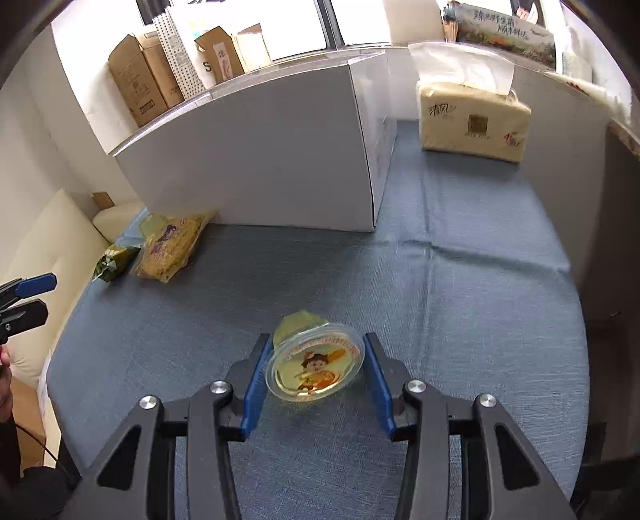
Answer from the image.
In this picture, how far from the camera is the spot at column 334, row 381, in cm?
11.2
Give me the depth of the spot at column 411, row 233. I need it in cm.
16.9
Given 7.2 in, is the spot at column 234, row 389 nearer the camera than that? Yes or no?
yes
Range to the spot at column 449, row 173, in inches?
8.1
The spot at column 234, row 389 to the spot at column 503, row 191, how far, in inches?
10.3
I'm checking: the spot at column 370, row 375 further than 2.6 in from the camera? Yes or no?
yes
